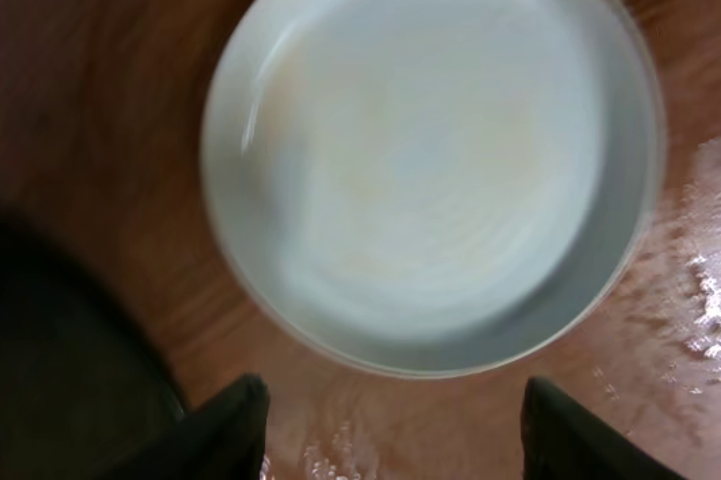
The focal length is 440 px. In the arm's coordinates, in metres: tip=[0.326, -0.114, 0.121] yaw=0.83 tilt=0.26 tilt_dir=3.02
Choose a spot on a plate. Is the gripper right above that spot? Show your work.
Plate: pixel (428, 169)
Spot straight below the gripper: (431, 252)
Error right in the picture ≈ -0.002 m
Error up in the picture ≈ 0.040 m
Picture right, in the arm's axes = (cos(yaw), sin(yaw)) = (cos(0.83), sin(0.83)) = (0.675, 0.738)
Picture up, in the arm's axes = (-sin(yaw), cos(yaw)) = (-0.738, 0.675)
Move = error right × picture right + error up × picture up = -0.002 × (0.675, 0.738) + 0.040 × (-0.738, 0.675) = (-0.031, 0.026) m
Target = tip + move = (0.326, -0.114) + (-0.031, 0.026) = (0.295, -0.088) m
Length of the move = √((-0.031)² + 0.026²) = 0.040 m
Lined up (within 0.02 m)? 0.040 ≥ 0.02, so no
